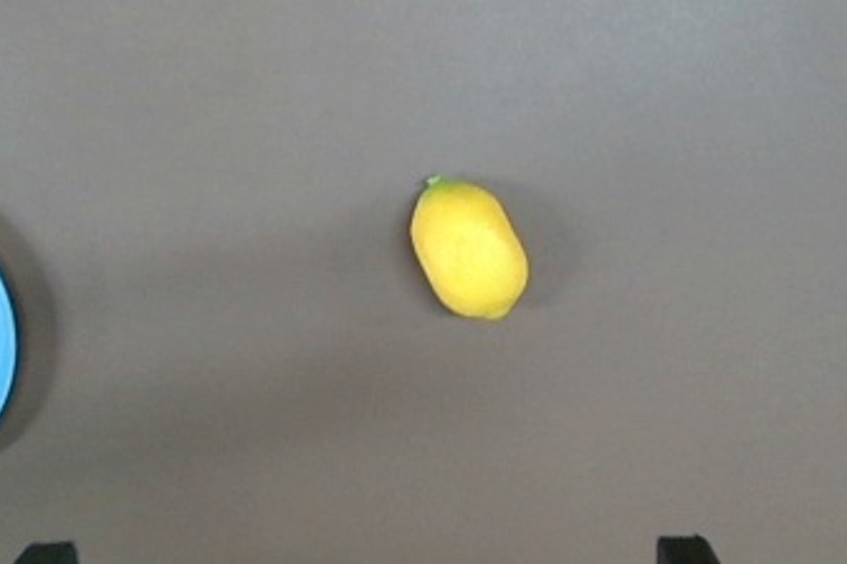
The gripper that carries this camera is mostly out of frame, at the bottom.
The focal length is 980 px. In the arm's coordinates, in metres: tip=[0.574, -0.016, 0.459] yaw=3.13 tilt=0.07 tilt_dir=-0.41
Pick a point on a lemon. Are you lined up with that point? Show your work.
Lemon: at (466, 244)
Going straight down, the gripper lands at: (455, 236)
Offset right in the picture ≈ 0.007 m
Offset up in the picture ≈ -0.005 m
Picture right, in the arm's axes = (cos(yaw), sin(yaw)) = (cos(3.13), sin(3.13)) = (-1.000, 0.012)
Picture up, in the arm's axes = (-sin(yaw), cos(yaw)) = (-0.012, -1.000)
Move = offset right * picture right + offset up * picture up = 0.007 * (-1.000, 0.012) + (-0.005) * (-0.012, -1.000) = (-0.007, 0.005) m
Goal = tip + move = (0.574, -0.016) + (-0.007, 0.005) = (0.567, -0.011) m
Distance to move = sqrt((-0.007)^2 + 0.005^2) = 0.009 m
Lined up (within 0.02 m)? 0.009 < 0.02, so yes
